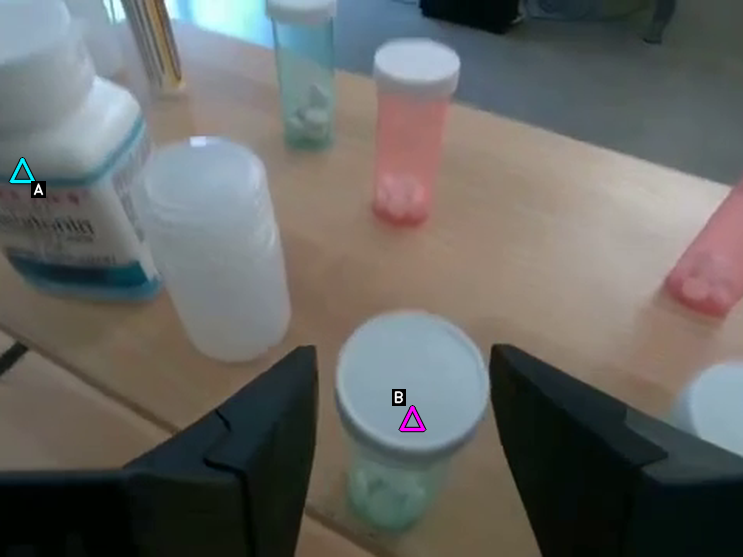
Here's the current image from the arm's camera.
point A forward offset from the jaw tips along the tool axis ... 0.029 m.
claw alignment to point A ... 0.096 m to the left; 0.038 m up.
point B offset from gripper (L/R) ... 0.003 m to the left.
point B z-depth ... 0.082 m.
